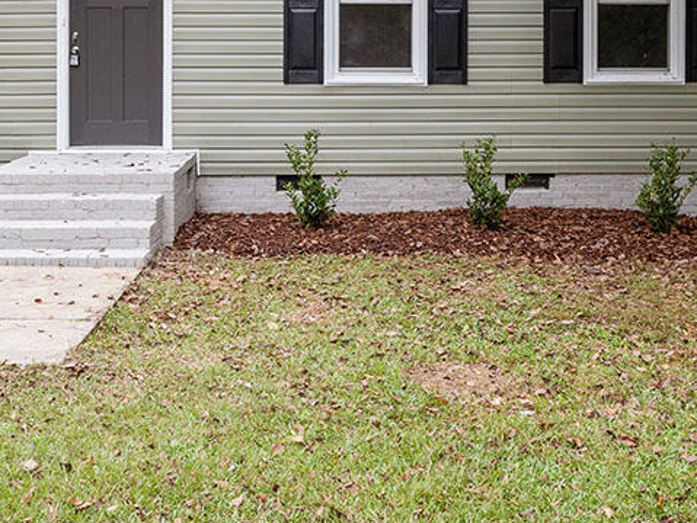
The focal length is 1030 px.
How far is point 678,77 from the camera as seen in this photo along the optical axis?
30.9 feet

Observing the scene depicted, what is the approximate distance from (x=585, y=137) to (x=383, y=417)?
18.8ft

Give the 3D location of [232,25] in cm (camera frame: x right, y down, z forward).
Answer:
(-103, -209, 891)

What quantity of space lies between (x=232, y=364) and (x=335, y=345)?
0.62m

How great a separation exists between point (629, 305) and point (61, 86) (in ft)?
17.0

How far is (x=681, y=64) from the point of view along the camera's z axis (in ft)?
30.9

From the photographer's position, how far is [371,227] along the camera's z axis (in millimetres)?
8604

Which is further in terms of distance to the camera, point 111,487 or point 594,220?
point 594,220

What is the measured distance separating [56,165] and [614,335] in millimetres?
4654

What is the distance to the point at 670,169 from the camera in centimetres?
876

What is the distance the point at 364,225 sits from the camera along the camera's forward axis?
8721 millimetres

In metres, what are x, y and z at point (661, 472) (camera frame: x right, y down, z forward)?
(1.09, 0.72, 3.93)

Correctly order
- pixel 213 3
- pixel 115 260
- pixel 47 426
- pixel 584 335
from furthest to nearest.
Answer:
pixel 213 3, pixel 115 260, pixel 584 335, pixel 47 426

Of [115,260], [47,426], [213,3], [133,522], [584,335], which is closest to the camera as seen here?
[133,522]

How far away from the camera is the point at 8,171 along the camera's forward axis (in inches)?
309

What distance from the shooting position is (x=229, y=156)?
9089 millimetres

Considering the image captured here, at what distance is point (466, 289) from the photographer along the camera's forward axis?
6732 mm

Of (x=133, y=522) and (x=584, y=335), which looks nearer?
(x=133, y=522)

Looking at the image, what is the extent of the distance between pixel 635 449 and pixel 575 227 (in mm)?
4752

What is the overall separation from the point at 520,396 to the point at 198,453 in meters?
1.53

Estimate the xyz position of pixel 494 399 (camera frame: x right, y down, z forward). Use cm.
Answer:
(61, 57, 464)

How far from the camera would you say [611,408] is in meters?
4.59
